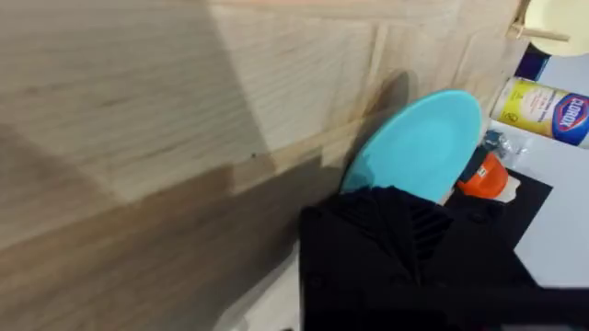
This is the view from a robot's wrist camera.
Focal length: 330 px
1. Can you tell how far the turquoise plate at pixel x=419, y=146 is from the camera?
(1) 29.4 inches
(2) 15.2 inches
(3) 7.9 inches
3
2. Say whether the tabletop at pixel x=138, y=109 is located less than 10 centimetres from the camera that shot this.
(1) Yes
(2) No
1
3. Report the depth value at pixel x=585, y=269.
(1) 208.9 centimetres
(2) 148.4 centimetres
1
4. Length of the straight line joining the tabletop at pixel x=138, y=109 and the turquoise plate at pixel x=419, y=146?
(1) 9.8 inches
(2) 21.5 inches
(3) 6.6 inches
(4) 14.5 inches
3
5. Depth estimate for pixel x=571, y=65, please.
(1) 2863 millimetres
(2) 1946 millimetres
2
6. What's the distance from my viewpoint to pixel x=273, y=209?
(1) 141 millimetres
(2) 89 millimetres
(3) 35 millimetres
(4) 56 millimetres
1
